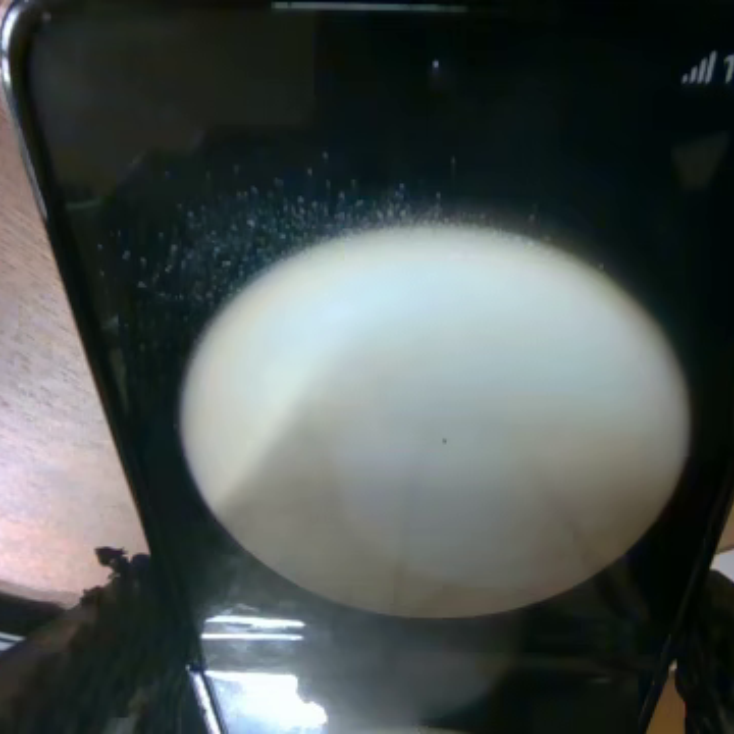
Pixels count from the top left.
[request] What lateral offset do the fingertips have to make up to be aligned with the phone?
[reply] Right: 0.7in
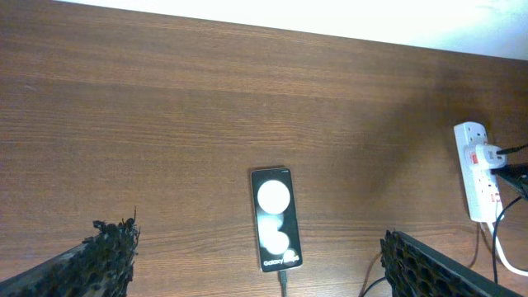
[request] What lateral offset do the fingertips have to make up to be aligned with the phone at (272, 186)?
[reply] Right: 0.6in
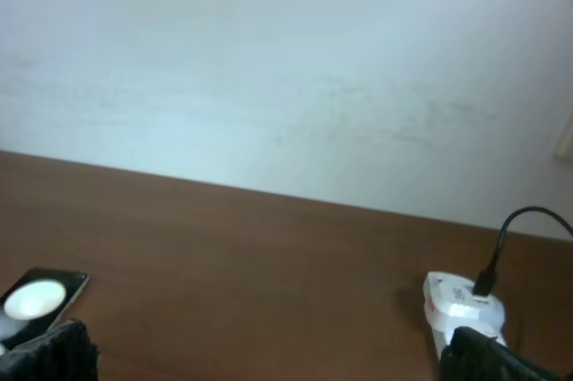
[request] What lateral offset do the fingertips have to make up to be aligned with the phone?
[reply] Left: 9.9in
